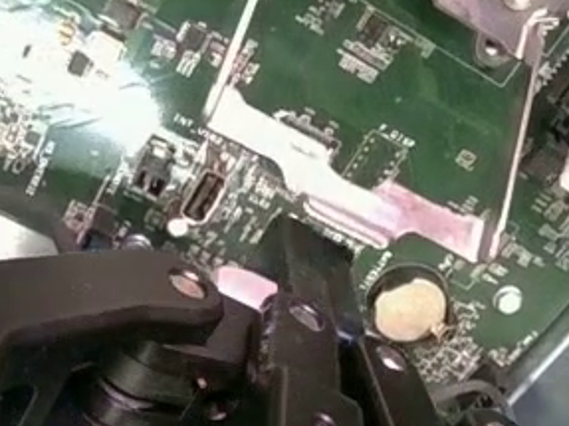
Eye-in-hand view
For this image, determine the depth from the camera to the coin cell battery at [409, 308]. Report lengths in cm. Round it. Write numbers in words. twenty-one centimetres
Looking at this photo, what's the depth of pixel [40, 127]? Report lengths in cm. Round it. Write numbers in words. nineteen centimetres
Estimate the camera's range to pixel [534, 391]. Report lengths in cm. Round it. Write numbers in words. twenty-two centimetres
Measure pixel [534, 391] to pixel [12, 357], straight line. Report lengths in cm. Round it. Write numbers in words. seventeen centimetres
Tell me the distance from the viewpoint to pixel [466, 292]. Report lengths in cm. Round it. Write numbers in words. twenty-two centimetres
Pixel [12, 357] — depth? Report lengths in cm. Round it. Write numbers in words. nine centimetres
